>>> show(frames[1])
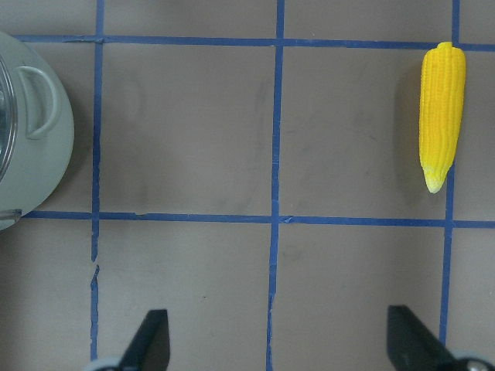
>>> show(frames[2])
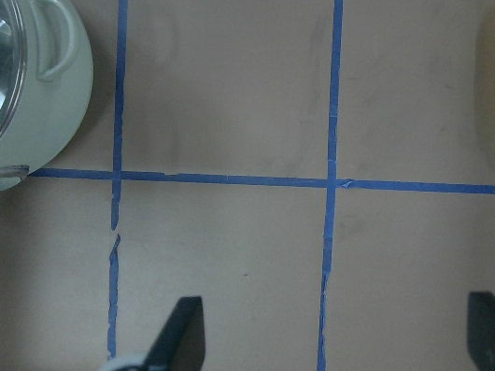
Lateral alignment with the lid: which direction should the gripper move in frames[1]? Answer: Left.
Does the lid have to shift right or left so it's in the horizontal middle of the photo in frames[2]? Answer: Right.
